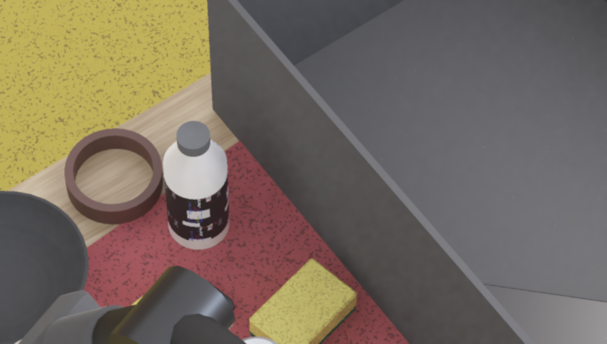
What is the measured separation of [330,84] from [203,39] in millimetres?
807

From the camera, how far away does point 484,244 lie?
212.2 centimetres

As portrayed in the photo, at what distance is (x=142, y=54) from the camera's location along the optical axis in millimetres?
2988

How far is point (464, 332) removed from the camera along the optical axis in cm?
192.9

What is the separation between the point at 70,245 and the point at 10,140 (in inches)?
33.45

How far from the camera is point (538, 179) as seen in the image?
2.160 meters

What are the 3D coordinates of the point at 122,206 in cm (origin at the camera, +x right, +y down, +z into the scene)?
(-17.0, 3.2, 211.5)

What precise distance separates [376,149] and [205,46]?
855 mm

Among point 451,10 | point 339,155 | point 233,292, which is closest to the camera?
point 339,155

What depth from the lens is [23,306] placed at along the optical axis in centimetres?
208.1

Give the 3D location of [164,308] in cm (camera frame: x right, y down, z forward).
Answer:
(-10.4, 10.2, 168.7)

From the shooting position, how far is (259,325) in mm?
2043

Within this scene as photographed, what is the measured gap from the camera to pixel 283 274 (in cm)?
210.5

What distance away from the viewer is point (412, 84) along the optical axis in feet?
7.272

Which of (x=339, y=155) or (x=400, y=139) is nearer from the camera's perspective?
(x=339, y=155)

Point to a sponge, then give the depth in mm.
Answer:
[305,307], 2053 mm

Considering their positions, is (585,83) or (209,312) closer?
(209,312)

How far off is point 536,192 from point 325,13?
26.8 cm
